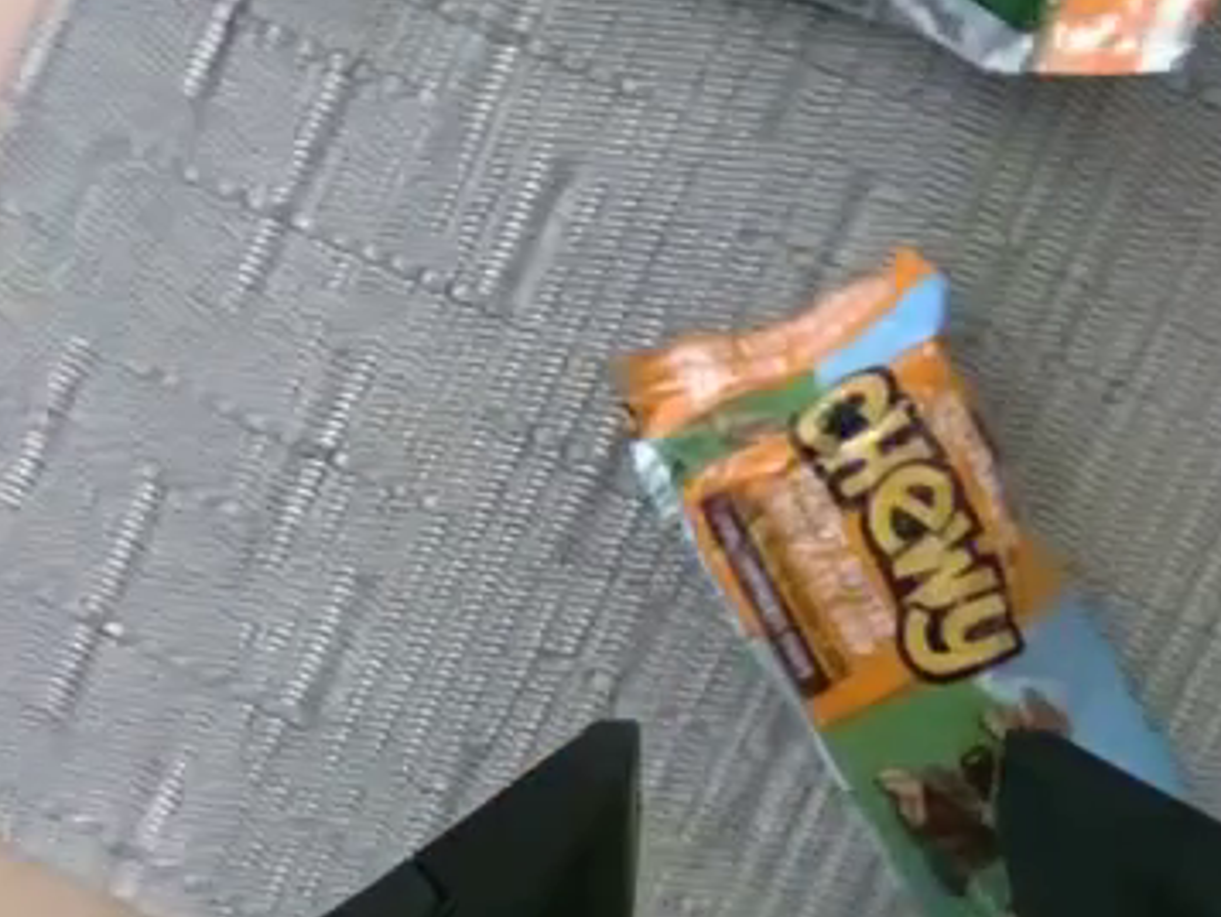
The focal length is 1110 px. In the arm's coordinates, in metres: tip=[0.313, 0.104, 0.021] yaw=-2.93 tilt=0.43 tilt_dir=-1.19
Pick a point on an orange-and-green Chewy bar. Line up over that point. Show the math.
Orange-and-green Chewy bar: pixel (873, 617)
Where the gripper would land: (840, 775)
Offset right in the picture ≈ 0.004 m
Offset up in the picture ≈ 0.017 m
Picture right, in the arm's axes = (cos(yaw), sin(yaw)) = (cos(-2.93), sin(-2.93)) = (-0.978, -0.210)
Picture up, in the arm's axes = (-sin(yaw), cos(yaw)) = (0.210, -0.978)
Move = offset right × picture right + offset up × picture up = 0.004 × (-0.978, -0.210) + 0.017 × (0.210, -0.978) = (0.000, -0.017) m
Goal = tip + move = (0.313, 0.104) + (0.000, -0.017) = (0.313, 0.087) m
Distance to move = √(0.000² + (-0.017)²) = 0.017 m
Lined up before moving (within 0.02 m)? 0.017 < 0.02, so yes
